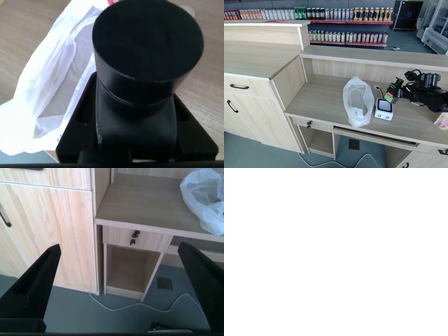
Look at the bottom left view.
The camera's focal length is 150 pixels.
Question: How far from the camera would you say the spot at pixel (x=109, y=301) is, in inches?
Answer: Around 42.3 in

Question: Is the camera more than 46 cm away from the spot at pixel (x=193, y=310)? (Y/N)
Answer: Y

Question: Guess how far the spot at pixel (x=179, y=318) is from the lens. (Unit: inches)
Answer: Around 40.8 in

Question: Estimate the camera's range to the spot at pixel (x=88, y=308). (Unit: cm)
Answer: Around 102.9 cm

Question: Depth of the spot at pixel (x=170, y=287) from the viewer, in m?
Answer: Around 1.173 m

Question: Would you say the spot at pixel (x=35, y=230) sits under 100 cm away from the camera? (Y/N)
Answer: Y

